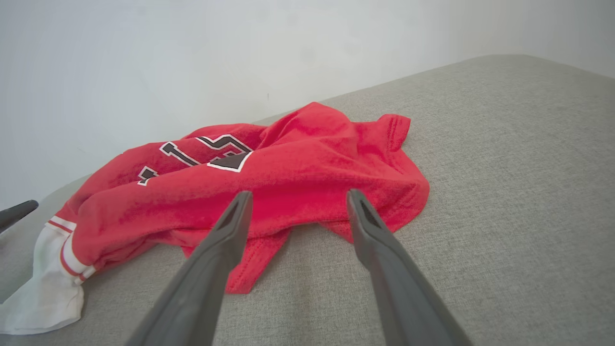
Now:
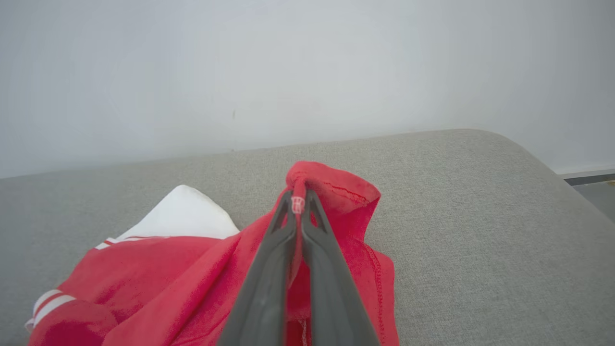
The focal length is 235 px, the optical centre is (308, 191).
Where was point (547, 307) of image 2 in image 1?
[557, 131]
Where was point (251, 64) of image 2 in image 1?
[275, 44]
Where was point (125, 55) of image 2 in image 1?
[179, 57]
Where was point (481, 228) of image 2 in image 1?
[488, 100]
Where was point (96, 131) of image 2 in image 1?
[161, 127]
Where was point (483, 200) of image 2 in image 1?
[490, 86]
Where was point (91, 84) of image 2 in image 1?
[155, 85]
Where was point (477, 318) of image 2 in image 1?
[485, 146]
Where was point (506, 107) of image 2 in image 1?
[522, 40]
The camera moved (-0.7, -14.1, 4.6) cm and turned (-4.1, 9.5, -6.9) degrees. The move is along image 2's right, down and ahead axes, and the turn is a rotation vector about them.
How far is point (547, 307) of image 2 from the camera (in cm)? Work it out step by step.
Same point in image 1: (557, 131)
Lens distortion: too large to triangulate
Depth by eye ≈ 18.5 cm
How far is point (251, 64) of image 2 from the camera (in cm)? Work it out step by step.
Same point in image 1: (275, 44)
Lens distortion: small
With the camera's turn undone = (275, 44) rotated by (4.1, -9.5, 6.9) degrees = (252, 8)
Shift in y = 8 − 64 = -56 px
Pixels from centre = 8 − 191 = -183 px
Depth = (focal length × move down − pixels from centre × move ahead) ÷ shift = (235 × (-14.1) − (-183) × 4.6) ÷ (-56) = (-3313.5 − (-841.8)) ÷ (-56) = -2471.7 ÷ (-56) = 44.1 cm
